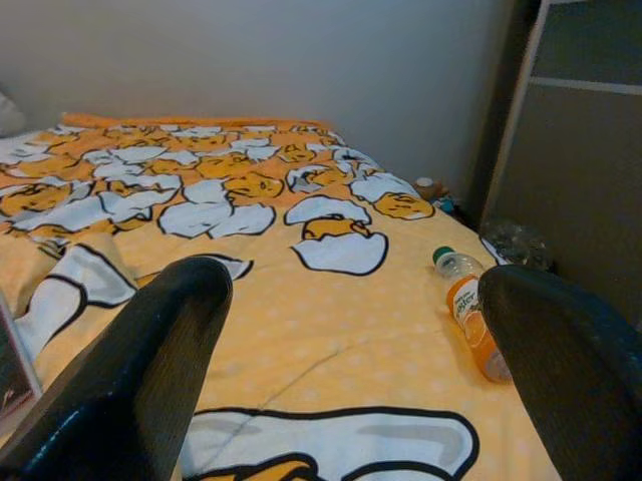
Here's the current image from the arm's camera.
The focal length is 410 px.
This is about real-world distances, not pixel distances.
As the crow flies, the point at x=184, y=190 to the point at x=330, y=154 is 38.3 centimetres.
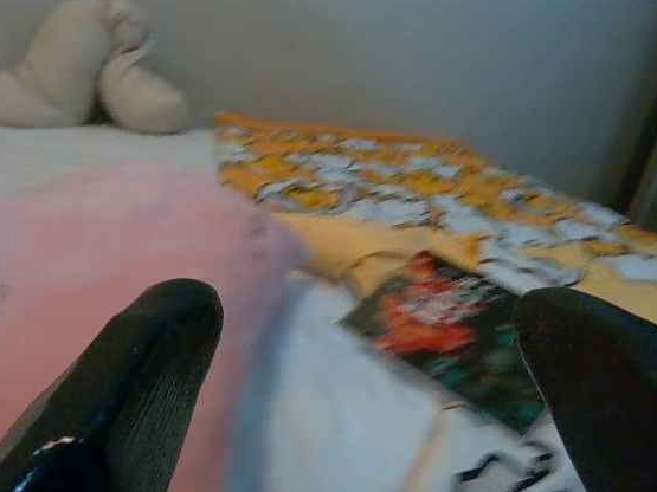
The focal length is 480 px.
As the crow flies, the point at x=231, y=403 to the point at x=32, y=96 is 108.6 centimetres.
